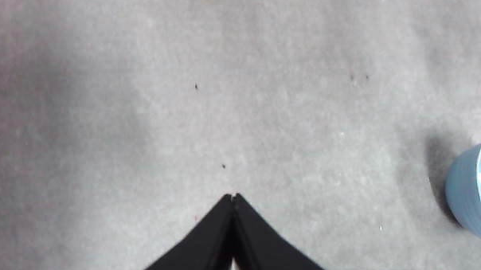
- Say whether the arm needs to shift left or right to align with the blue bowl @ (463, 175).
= right
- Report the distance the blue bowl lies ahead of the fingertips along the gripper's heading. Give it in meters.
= 0.236
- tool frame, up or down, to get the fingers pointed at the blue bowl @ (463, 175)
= down
